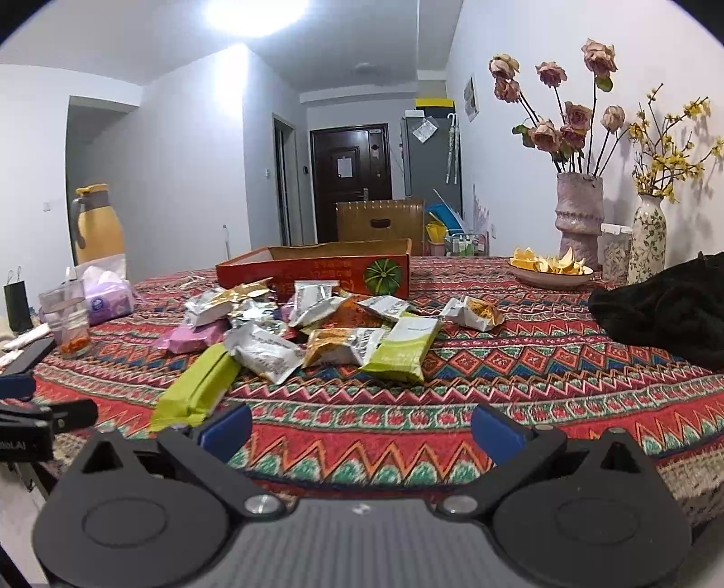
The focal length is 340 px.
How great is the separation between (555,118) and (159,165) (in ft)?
11.334

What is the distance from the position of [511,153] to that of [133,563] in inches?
73.10

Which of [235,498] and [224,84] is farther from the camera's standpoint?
[224,84]

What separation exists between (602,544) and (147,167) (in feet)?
12.905

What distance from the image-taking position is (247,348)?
1.043ft

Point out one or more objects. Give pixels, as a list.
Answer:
- black cloth [665,308]

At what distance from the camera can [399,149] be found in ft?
14.630

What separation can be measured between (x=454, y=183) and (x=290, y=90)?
2661mm

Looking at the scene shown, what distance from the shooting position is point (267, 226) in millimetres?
3366

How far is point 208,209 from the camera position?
2847mm

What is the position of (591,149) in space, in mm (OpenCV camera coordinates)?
(598, -467, 645)

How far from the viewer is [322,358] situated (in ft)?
1.040

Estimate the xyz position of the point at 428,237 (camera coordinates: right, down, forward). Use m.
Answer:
(0.568, -0.788, 2.878)

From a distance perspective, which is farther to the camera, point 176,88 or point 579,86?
point 176,88

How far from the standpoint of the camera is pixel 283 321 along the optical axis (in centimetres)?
39.2

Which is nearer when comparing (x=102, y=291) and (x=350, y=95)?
(x=102, y=291)

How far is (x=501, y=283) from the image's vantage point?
0.577 m

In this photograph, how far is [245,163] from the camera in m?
2.732
